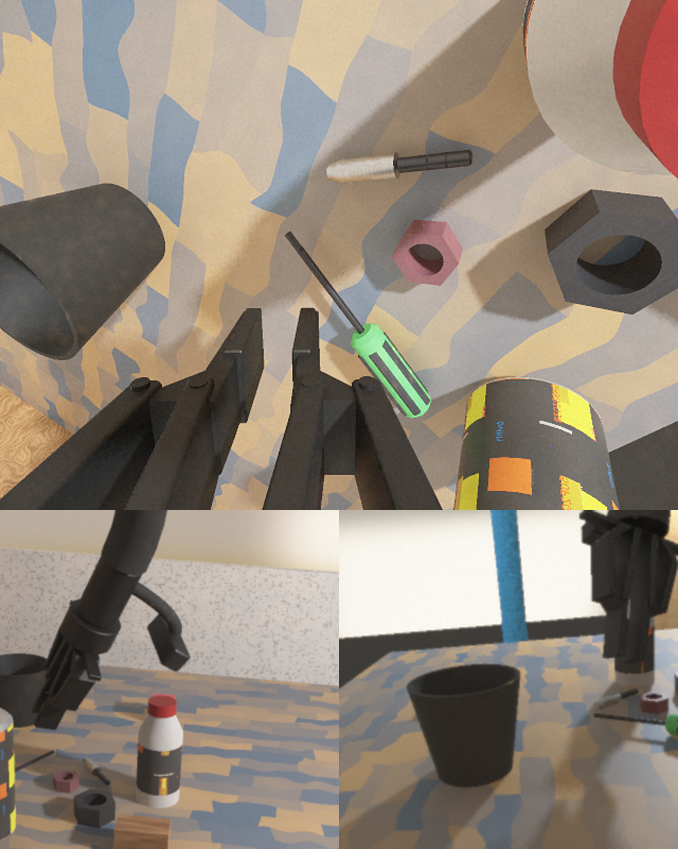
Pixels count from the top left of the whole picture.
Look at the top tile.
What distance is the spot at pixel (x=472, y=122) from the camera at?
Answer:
Roughly 14.8 cm.
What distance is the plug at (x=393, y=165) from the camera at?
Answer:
Roughly 15.7 cm.
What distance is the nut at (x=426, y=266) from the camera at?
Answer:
Roughly 18.1 cm.
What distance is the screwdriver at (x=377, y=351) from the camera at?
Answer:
Roughly 20.8 cm.
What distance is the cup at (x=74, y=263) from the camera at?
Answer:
Roughly 18.9 cm.
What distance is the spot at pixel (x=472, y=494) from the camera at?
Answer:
Roughly 16.3 cm.
